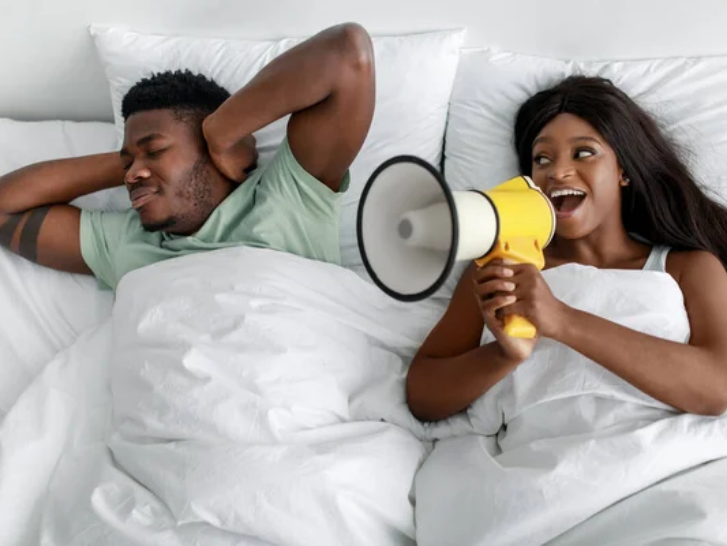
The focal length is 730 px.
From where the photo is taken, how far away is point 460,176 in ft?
5.66

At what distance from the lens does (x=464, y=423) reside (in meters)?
1.38

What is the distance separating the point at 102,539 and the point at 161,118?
825 millimetres

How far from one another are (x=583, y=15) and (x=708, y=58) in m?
0.30

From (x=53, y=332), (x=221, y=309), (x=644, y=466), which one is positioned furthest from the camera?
(x=53, y=332)

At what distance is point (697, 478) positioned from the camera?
1.11 meters

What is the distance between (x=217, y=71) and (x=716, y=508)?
1389mm

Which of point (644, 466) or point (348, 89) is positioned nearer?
point (644, 466)

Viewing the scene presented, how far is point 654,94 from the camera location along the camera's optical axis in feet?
5.40

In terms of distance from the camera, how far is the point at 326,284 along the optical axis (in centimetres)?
143

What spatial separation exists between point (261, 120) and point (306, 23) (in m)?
0.48

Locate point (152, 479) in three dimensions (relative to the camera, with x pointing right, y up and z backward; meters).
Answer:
(-0.35, -0.35, -1.23)

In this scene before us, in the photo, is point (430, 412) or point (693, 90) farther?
point (693, 90)

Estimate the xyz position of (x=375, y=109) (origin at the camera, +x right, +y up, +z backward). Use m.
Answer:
(0.03, 0.37, -1.68)

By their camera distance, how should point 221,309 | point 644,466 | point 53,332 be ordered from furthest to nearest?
point 53,332
point 221,309
point 644,466

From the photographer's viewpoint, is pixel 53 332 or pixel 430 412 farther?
pixel 53 332

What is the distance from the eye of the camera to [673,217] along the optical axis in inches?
56.9

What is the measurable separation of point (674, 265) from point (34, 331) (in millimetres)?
1343

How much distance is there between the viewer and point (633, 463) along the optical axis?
1.12m

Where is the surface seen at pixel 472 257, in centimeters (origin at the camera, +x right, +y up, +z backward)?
(15, 2, -99)

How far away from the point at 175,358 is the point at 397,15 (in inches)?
39.1

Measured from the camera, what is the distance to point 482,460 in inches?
48.3

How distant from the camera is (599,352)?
118 cm
